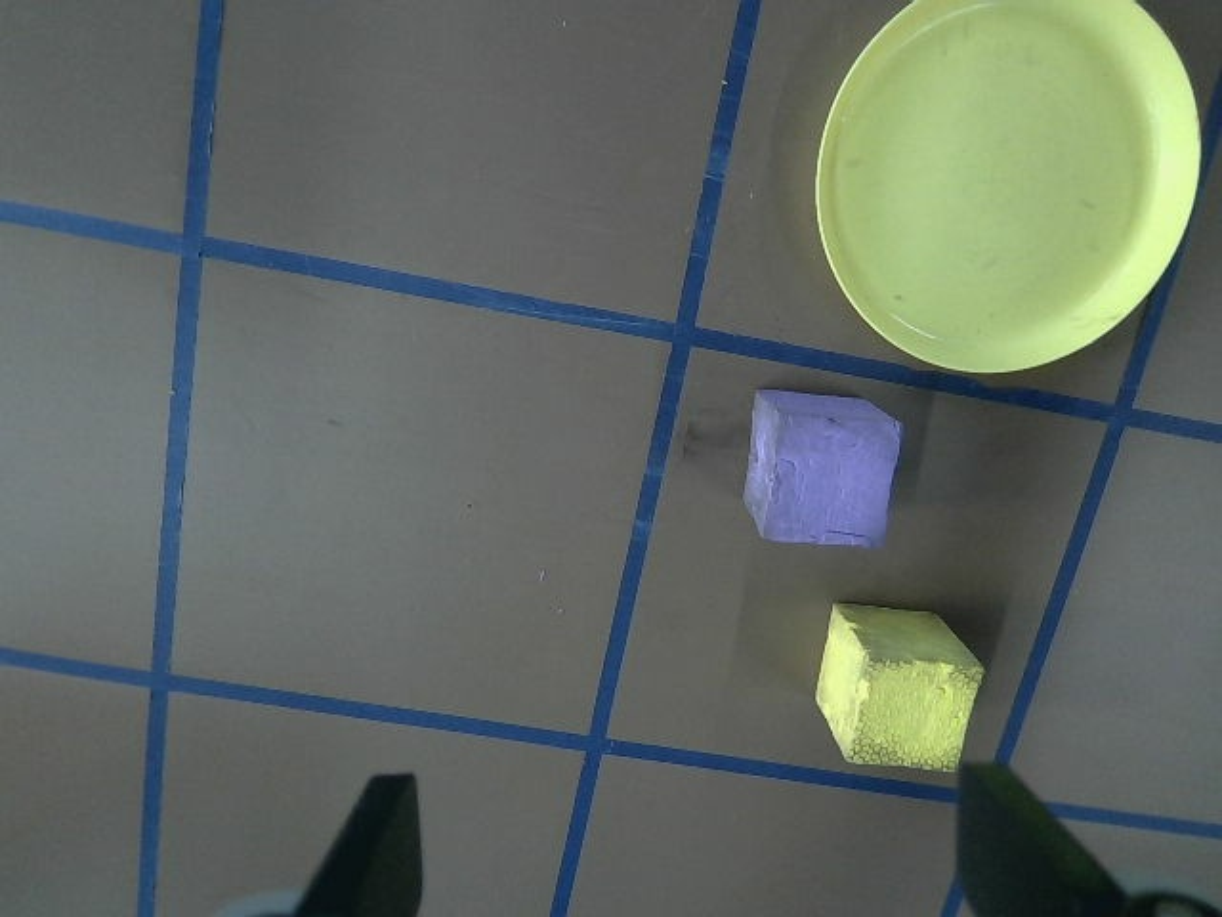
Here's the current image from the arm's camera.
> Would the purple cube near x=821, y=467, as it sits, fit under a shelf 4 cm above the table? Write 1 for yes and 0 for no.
0
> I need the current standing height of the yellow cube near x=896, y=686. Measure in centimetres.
about 6.2 cm
